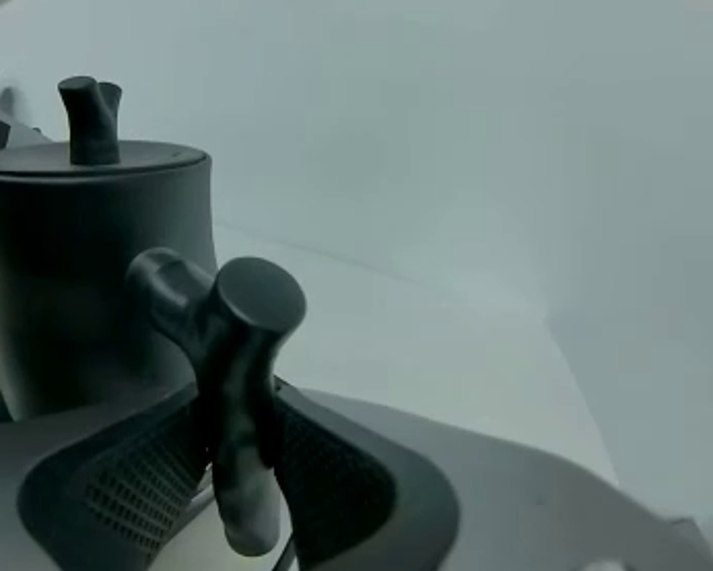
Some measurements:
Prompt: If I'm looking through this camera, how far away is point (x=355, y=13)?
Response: 33.8 centimeters

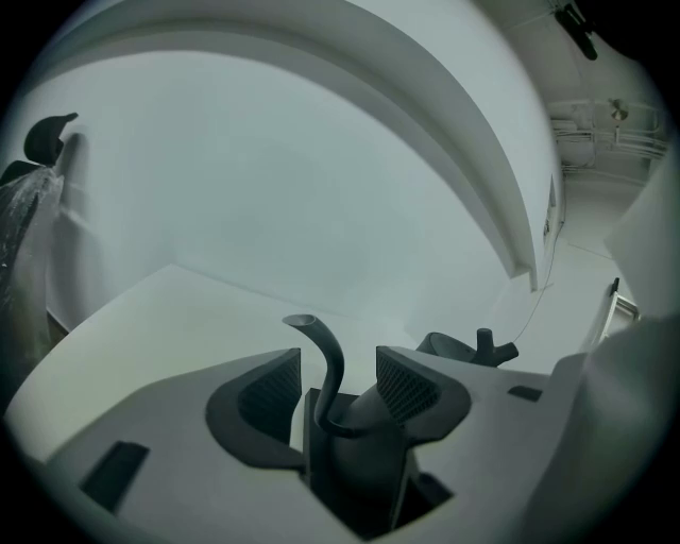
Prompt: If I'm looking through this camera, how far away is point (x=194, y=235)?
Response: 30.0 centimeters

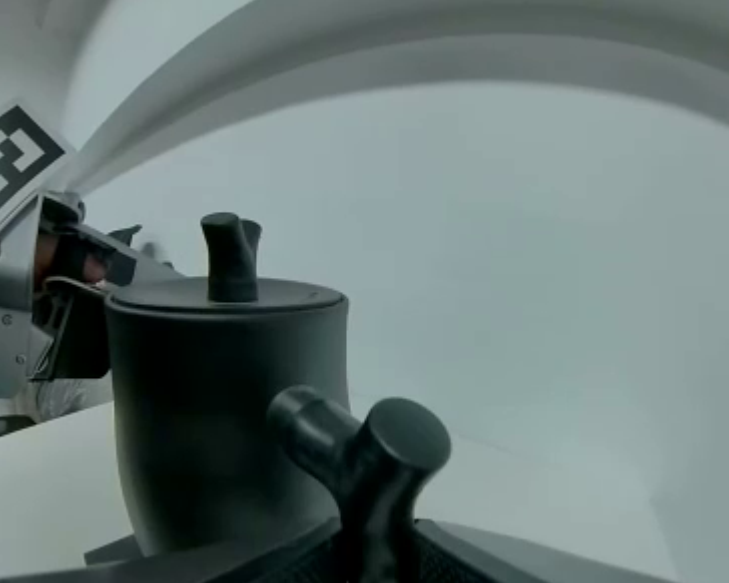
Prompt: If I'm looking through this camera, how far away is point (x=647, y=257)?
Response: 30.9 centimeters

